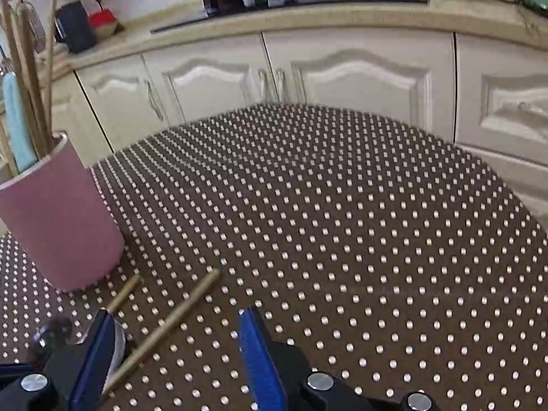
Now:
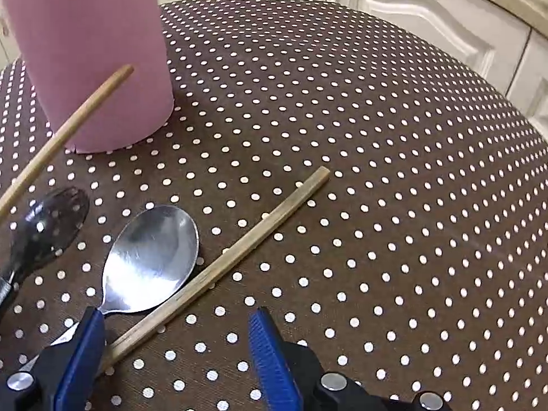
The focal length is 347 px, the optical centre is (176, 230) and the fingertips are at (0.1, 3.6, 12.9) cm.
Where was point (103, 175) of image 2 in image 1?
[80, 306]
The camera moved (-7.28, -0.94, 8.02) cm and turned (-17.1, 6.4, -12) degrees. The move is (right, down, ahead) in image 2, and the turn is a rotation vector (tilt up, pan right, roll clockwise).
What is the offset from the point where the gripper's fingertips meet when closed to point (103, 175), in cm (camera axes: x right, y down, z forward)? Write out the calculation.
Same point in image 1: (80, 306)
Lens distortion: too large to triangulate
Depth ≈ 17.9 cm
Right of the camera = (x - centre x) * depth / focal length = (103 - 176) * 17.9 / 347 = -3.8 cm
Down from the camera = (y - centre y) * depth / focal length = (175 - 230) * 17.9 / 347 = -2.8 cm
From the fingertips = (right, down, depth) - fingertips = (-3.8, -2.8, 17.9) - (0.1, 3.6, 12.9) = (-3.9, -6.4, 5.0) cm
If I closed now, would that point be between the fingertips? no
